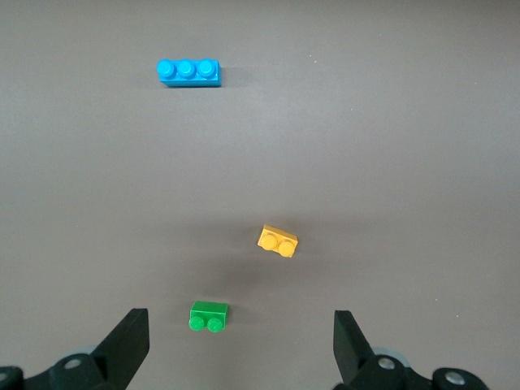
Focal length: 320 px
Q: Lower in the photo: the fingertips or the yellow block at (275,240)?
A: The fingertips are lower in the photo.
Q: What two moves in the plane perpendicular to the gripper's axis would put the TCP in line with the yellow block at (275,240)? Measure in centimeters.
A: The in-plane displacement from the gripper axis to the yellow block at (275,240) amounts to 3.0 centimeters to the right and 3.7 centimeters down.
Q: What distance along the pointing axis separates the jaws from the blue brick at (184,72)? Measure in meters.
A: 0.338 meters.
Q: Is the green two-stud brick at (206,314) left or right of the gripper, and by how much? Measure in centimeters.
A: 8.7 centimeters to the left, approximately.
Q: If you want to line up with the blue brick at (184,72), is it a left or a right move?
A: Left, no doubt.
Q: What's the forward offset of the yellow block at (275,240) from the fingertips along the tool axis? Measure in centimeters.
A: About 35.3 centimeters along the axis.
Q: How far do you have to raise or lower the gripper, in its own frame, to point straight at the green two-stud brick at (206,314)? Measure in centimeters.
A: For the arm to point straight at the green two-stud brick at (206,314), its up/down shift in the gripper's frame is 17.3 centimeters down.
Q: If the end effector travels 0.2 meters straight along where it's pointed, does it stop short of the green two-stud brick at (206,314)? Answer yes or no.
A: yes
